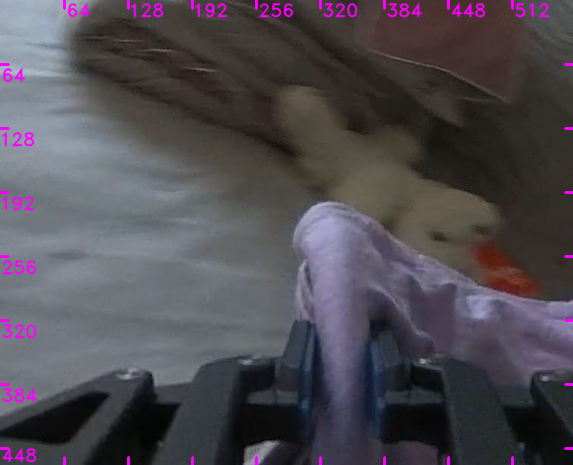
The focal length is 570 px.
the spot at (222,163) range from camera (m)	0.641
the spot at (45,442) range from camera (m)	0.082
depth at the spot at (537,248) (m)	0.819
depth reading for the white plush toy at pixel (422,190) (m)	0.668
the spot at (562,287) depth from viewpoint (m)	0.768
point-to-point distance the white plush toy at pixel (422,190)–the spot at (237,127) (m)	0.264
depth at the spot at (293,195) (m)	0.673
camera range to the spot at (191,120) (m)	0.706
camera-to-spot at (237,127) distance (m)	0.757
